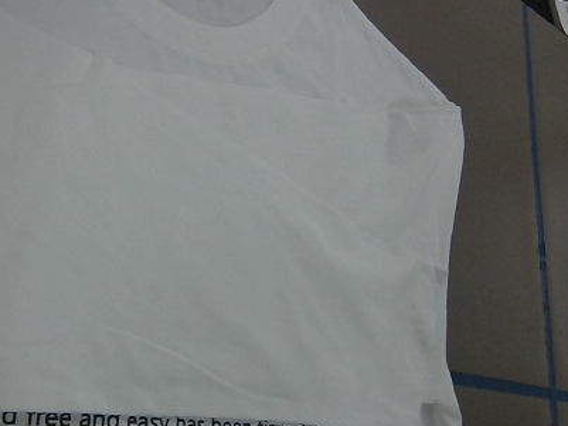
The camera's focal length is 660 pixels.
Query: Estimate how far the surface at (422, 92) lies from the surface at (527, 304) in the physical scene.
Result: 8 in.
Query: What's the depth of the surface at (422, 92) in this frame?
Result: 22 in.
Query: Give the 3D distance separating the surface at (456, 53) and the surface at (201, 384).
Result: 16 in.
Query: Depth estimate for the surface at (456, 53), please.
Result: 24 in.
Query: In terms of distance to the camera, which is greater: the surface at (470, 92) or the surface at (339, 99)?
Result: The surface at (470, 92).
Query: which of the surface at (527, 304) and the surface at (165, 340) does the camera see from farther away
Result: The surface at (527, 304).
Query: how about the surface at (201, 384), is it farther than 30 in from the camera
True or false?
Result: False.
